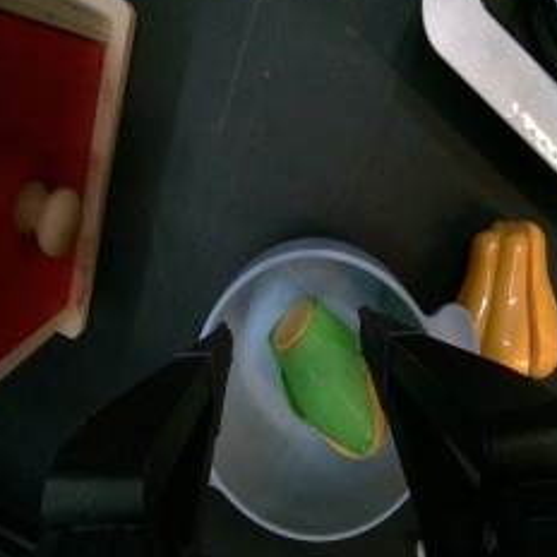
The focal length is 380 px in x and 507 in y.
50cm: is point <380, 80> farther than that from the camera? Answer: nope
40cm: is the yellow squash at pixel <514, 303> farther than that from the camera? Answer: nope
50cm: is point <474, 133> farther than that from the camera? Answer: nope
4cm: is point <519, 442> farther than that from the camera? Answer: yep
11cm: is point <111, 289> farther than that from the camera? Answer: yep
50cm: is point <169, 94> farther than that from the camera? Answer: nope
